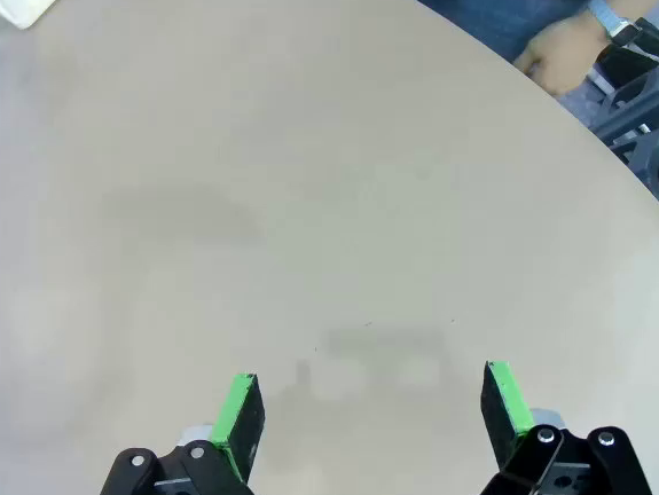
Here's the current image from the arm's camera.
estimated depth of the spot at (130, 77): 28.5 centimeters
the spot at (357, 157) z-depth: 28.1 centimeters
camera range to the spot at (593, 380): 26.1 centimeters
the spot at (268, 382) range from camera: 25.3 centimeters
estimated depth of the spot at (188, 300): 25.9 centimeters
